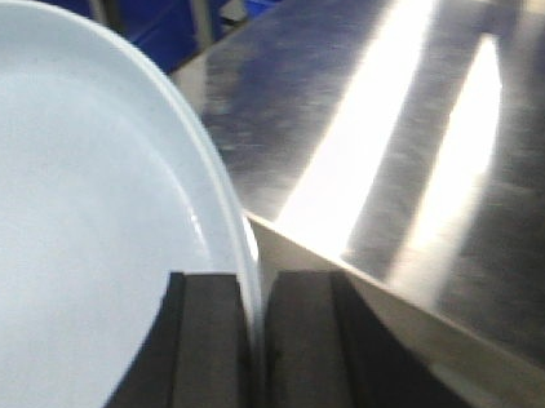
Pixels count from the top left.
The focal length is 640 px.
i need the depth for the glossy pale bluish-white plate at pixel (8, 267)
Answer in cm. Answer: I'd estimate 17.0 cm.
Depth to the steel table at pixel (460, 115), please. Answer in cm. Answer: Looks like 51.8 cm.
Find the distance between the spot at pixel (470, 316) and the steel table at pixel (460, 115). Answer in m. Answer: Estimated: 0.195 m.
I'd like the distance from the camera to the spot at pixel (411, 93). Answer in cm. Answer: Depth: 54.4 cm.
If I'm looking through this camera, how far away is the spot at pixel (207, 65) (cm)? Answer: Close to 61.1 cm.
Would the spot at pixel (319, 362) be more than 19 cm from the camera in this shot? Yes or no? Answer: no
